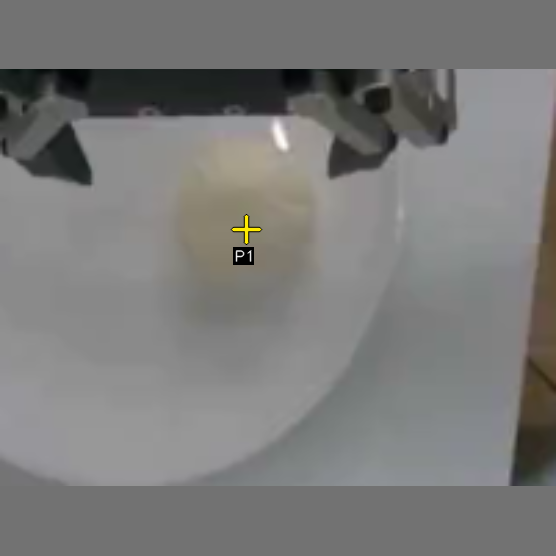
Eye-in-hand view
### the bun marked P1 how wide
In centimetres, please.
7.6 centimetres

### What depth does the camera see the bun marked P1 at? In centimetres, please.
32.4 centimetres

